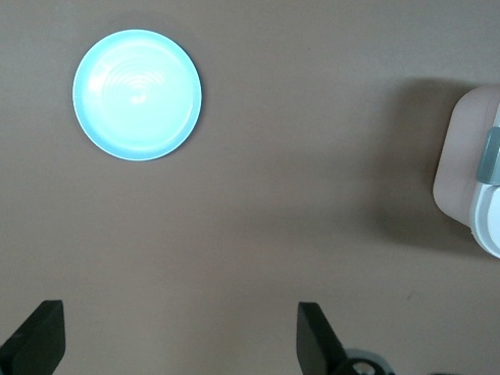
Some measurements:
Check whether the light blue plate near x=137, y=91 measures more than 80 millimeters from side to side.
Yes
